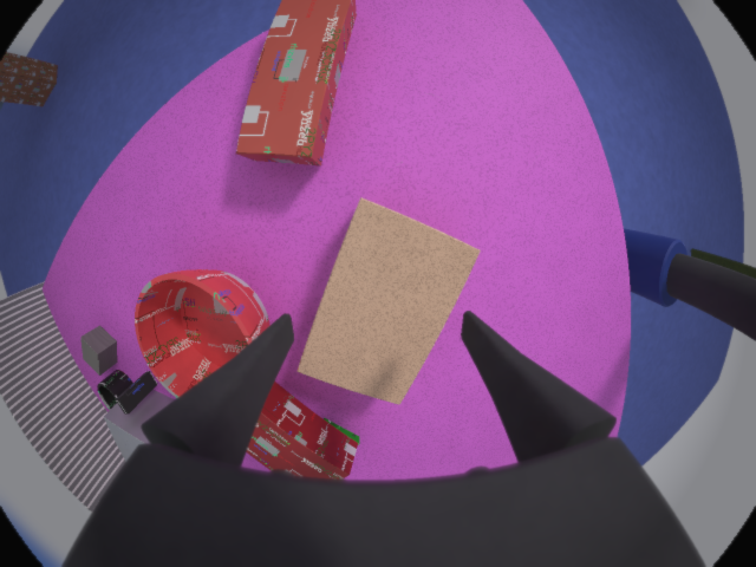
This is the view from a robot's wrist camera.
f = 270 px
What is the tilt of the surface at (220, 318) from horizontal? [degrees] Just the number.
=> 0
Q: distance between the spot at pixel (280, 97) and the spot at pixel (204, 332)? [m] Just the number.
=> 0.207
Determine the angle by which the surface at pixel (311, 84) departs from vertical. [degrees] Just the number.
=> 90
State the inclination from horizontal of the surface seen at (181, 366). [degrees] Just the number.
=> 79
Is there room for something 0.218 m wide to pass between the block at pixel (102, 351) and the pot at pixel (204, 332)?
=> no
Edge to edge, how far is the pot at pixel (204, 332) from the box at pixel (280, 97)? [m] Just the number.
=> 0.085
